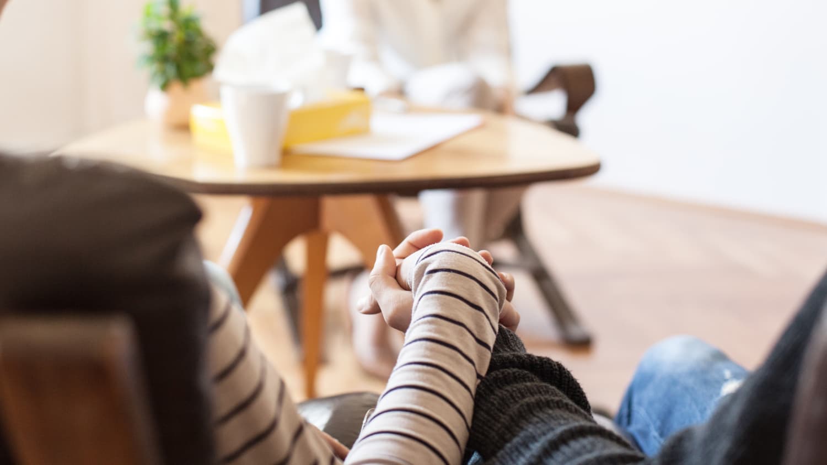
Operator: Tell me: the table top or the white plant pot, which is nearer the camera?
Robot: the table top
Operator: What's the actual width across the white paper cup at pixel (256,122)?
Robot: ~0.07m
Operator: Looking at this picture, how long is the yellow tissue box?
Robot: ~0.22m
